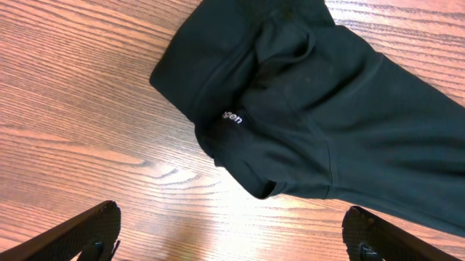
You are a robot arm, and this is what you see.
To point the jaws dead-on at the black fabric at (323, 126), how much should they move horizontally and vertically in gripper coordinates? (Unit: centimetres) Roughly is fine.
Aligning the claw with the black fabric at (323, 126) in the gripper's own frame takes 11 cm right and 4 cm down.
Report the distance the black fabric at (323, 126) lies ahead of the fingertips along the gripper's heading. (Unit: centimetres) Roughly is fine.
The remaining forward travel before the fingers are even with the black fabric at (323, 126) is 18 cm.
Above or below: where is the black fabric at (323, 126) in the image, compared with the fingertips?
The black fabric at (323, 126) appears above the fingertips in the image.
